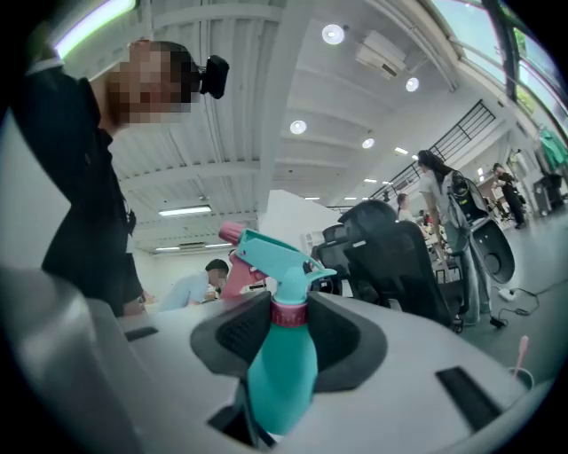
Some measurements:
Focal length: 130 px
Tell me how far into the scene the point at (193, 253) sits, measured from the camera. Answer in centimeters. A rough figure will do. Approximately 470 cm.
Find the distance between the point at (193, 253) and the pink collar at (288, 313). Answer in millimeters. Approximately 6109 mm.
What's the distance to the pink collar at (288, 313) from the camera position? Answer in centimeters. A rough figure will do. Approximately 9 cm.
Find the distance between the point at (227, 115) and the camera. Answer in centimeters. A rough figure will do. Approximately 123 cm.
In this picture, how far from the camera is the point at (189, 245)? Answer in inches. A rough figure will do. Approximately 174 in.
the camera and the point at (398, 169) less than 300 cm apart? No.
